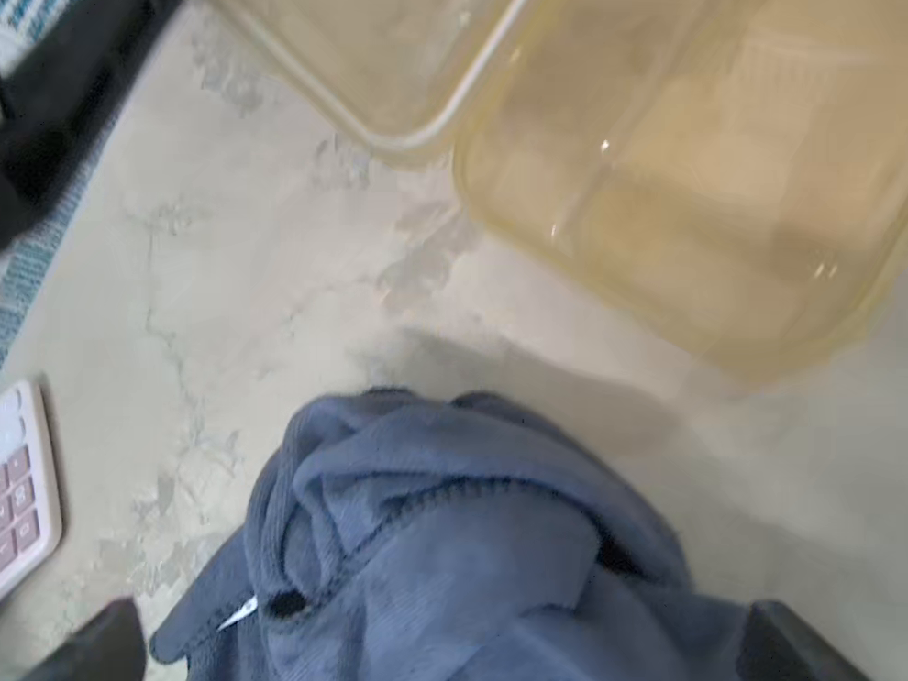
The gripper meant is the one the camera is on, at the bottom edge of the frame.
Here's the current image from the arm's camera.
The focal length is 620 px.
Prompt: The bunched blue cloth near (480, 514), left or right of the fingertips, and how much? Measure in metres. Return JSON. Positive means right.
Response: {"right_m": 0.008}

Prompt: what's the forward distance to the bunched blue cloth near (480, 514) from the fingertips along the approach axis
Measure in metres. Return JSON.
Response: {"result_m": 0.059}

